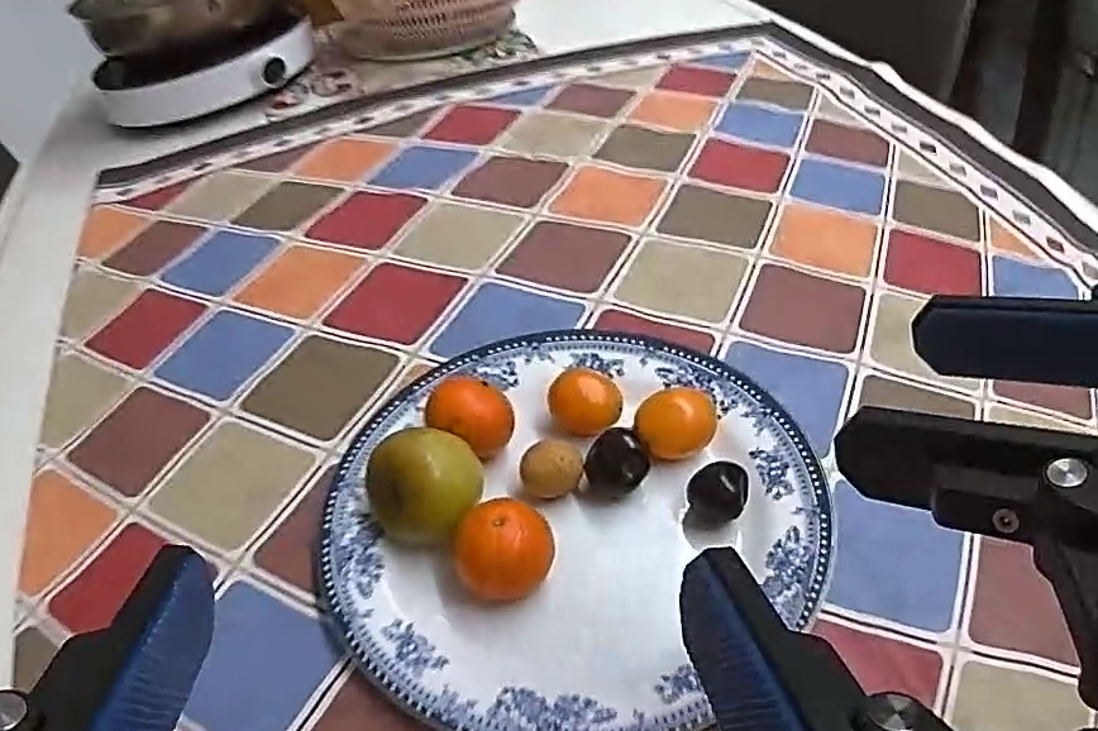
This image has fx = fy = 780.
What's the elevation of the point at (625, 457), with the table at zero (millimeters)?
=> About 24 mm.
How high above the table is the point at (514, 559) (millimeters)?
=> About 28 mm.
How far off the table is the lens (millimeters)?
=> About 275 mm.
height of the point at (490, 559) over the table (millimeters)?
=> About 29 mm.
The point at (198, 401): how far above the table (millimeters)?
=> About 0 mm.
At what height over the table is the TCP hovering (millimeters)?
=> About 164 mm.
